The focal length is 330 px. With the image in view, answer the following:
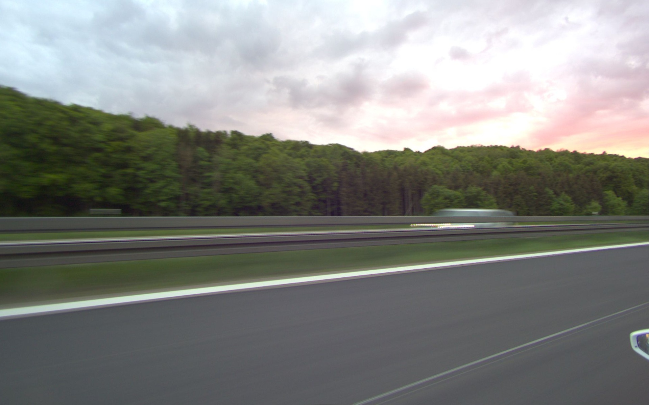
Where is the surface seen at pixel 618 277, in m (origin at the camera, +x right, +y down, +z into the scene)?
(6.53, 1.57, 7.47)

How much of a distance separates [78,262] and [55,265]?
29 cm

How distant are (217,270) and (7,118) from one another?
10379 centimetres

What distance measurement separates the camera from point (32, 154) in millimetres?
78148

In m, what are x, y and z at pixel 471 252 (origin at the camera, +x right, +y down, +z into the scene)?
(4.41, 1.40, 10.16)

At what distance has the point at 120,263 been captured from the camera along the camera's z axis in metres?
5.60

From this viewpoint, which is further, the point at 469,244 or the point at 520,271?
the point at 469,244

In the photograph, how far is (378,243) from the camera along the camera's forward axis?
8.53 m

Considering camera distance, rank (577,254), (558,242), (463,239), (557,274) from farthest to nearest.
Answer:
(558,242)
(577,254)
(463,239)
(557,274)

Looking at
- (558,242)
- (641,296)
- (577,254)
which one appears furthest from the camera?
(558,242)

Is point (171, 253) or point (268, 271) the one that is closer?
point (171, 253)

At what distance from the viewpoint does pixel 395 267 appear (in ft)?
26.5

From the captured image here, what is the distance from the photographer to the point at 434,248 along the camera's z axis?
1040cm

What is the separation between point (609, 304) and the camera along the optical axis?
537cm

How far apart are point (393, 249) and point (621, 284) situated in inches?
205

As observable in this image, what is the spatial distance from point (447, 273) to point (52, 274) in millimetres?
8106

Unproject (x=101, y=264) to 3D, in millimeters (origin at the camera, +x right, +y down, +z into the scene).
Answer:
(-3715, 941, 5479)

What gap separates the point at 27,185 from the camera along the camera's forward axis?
76886 millimetres

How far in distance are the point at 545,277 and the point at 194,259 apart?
742 cm

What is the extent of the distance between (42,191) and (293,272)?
326 feet

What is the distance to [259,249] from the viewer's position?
272 inches

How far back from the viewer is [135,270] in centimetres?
661

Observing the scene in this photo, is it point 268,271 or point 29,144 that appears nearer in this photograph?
point 268,271
